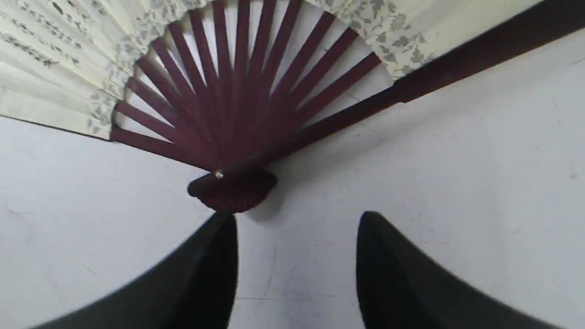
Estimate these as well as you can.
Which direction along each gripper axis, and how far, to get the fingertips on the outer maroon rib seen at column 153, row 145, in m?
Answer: 0.10 m to the left; 0.03 m down; 0.18 m forward.
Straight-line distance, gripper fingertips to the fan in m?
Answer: ~0.19 m.
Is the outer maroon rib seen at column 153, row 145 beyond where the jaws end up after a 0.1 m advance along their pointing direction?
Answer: Yes.
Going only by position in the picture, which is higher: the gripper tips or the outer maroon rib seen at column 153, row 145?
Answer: The outer maroon rib seen at column 153, row 145.
